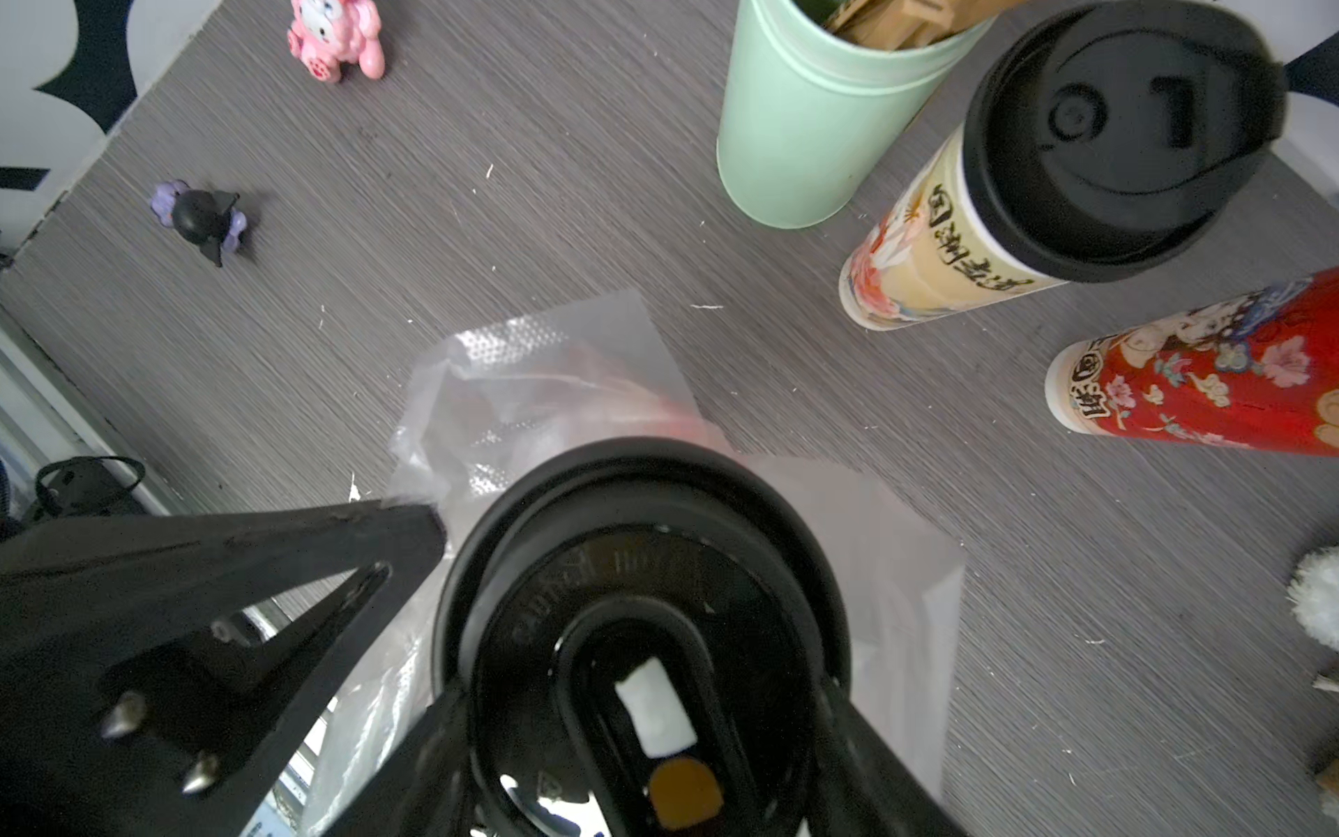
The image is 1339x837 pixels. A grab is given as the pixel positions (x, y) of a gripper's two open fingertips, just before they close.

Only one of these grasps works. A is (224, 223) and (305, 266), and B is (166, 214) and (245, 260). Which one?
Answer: B

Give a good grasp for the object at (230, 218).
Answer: [[197, 260], [225, 180]]

